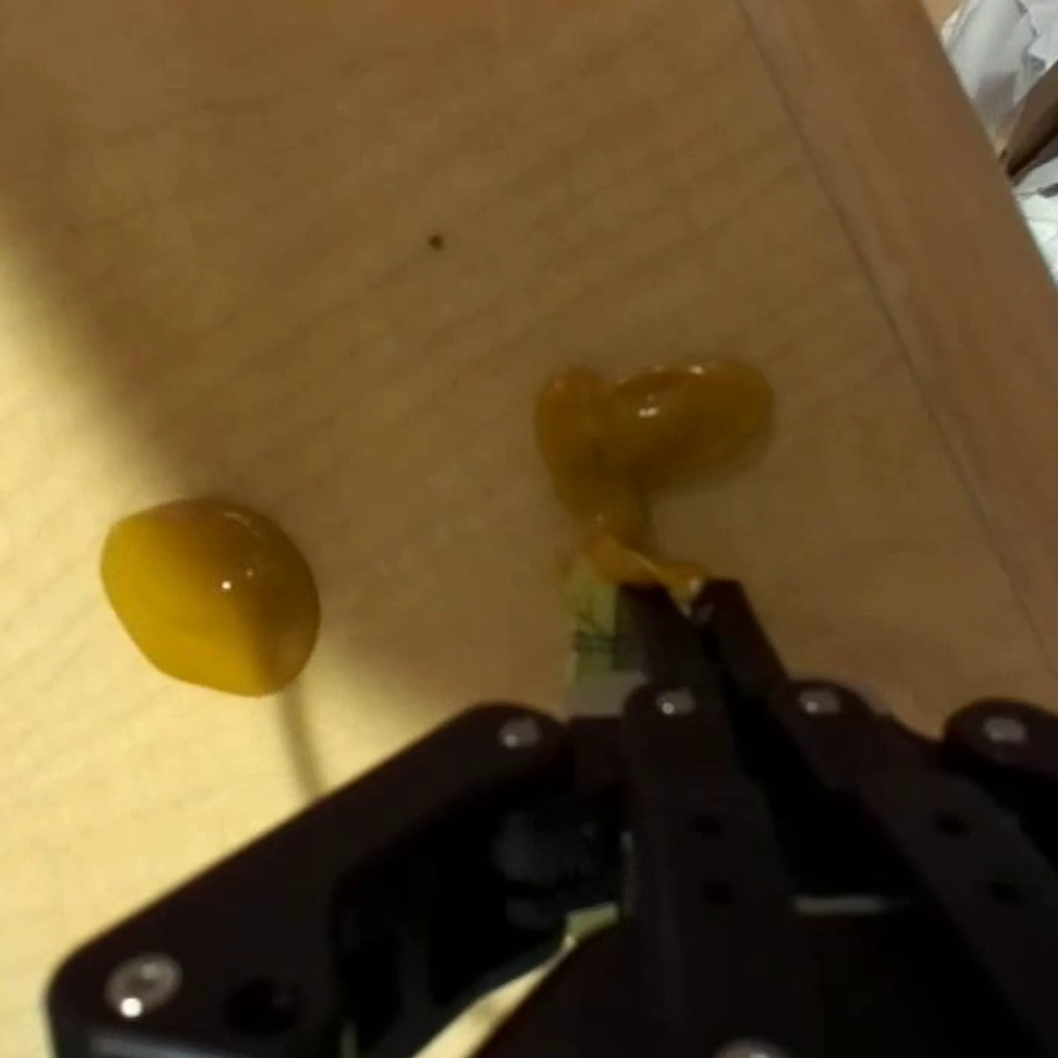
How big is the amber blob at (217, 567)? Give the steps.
True size ≈ 3.7 cm
Opposite edges: (187, 682), (234, 503)
Apparent size = √((234 - 187)² + (682 - 503)²) = 185 px
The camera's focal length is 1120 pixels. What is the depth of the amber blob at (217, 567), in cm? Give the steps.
Depth = focal length · true size / apparent size = 1120 · 3.7 / 185 = 22.4 cm
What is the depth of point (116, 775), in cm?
24.1
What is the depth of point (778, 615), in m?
0.19
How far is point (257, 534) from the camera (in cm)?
21.6
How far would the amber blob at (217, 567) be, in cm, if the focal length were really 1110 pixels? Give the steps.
Depth = focal length · true size / apparent size = 1110 · 3.7 / 185 = 22.2 cm
